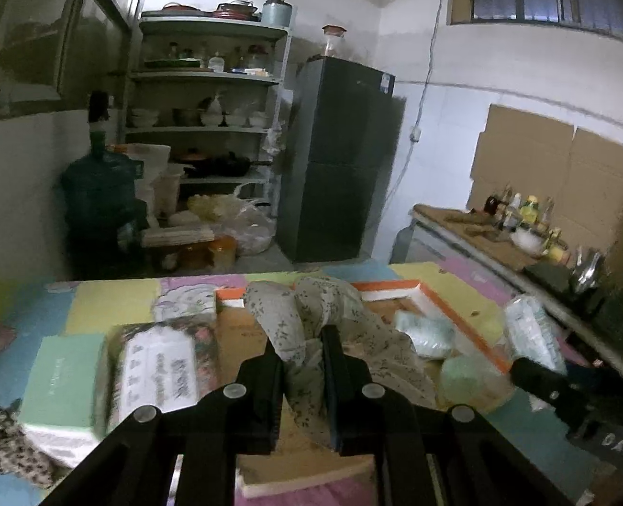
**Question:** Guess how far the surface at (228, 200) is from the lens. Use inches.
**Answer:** Its depth is about 45.5 in.

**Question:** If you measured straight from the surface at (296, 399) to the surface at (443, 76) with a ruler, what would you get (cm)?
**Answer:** About 209.7 cm, straight-line.

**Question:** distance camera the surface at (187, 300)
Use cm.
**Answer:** Estimated at 34.4 cm.

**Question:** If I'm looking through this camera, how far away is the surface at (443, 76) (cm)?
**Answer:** It's about 154.8 cm away.

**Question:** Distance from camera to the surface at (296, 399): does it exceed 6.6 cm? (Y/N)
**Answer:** Y

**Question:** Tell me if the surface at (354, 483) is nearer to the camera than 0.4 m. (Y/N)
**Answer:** Y

